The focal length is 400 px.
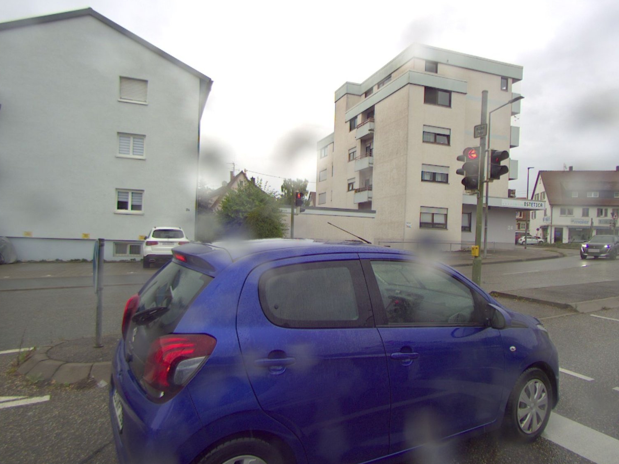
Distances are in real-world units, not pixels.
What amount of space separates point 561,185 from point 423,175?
171 feet

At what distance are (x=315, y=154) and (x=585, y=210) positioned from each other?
4792 centimetres

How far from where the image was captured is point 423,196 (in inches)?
1179

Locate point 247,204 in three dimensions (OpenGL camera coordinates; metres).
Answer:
(-2.78, 1.19, -18.03)

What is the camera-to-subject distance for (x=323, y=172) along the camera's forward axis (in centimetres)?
4992

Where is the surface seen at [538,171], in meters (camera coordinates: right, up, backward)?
(41.02, 10.40, -72.89)

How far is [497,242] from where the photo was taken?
3457 cm

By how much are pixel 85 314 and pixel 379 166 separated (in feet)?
75.6

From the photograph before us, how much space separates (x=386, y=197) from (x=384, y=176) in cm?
164

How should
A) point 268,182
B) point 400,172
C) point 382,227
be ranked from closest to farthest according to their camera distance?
point 268,182 → point 400,172 → point 382,227

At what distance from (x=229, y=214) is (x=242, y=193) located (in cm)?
130

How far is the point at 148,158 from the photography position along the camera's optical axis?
20.0m

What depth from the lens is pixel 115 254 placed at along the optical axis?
64.1 feet

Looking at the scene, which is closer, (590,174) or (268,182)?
(268,182)

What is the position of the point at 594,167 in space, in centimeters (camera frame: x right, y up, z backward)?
(4998, 1094, -7155)

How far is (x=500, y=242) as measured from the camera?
1364 inches

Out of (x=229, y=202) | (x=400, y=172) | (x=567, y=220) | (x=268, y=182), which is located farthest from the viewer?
(x=567, y=220)

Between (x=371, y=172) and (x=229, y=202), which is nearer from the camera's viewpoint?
(x=229, y=202)

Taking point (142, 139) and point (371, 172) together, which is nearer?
point (142, 139)

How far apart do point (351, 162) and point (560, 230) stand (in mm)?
49194

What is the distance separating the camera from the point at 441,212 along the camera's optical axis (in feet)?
101

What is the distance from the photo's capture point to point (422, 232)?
29.9m

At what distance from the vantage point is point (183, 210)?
20.5 m
